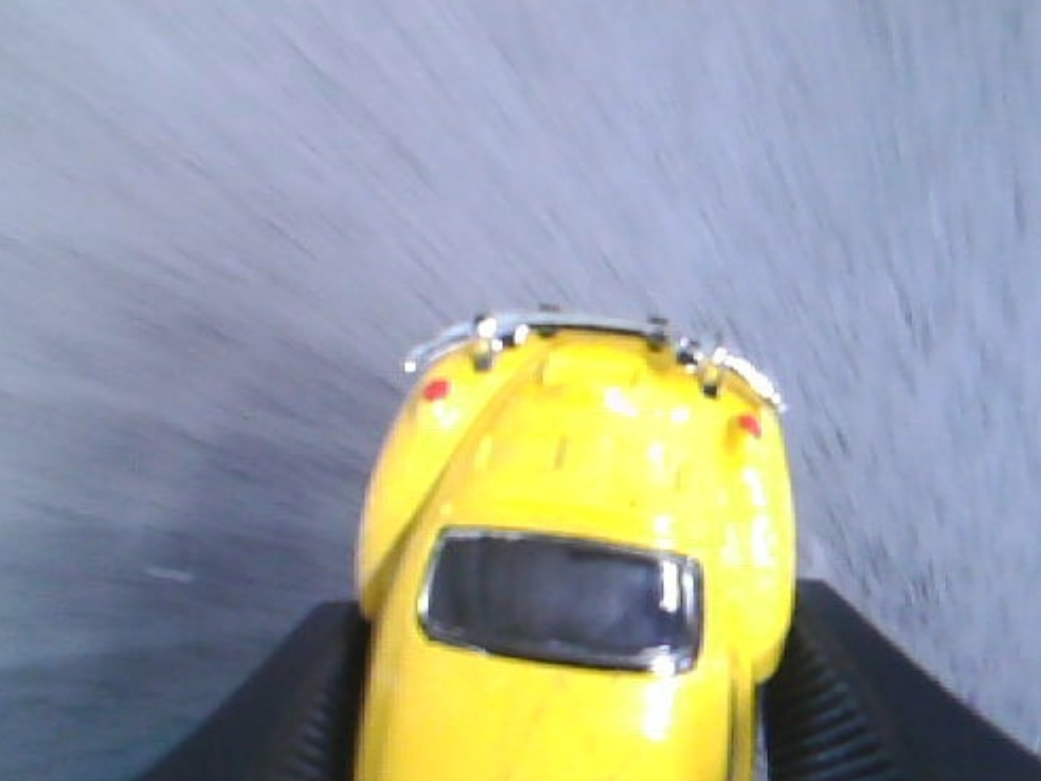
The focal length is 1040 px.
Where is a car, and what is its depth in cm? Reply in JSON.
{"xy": [575, 552], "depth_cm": 9.3}
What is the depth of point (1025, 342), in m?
0.236
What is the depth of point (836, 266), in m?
0.245
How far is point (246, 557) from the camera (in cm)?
26.8
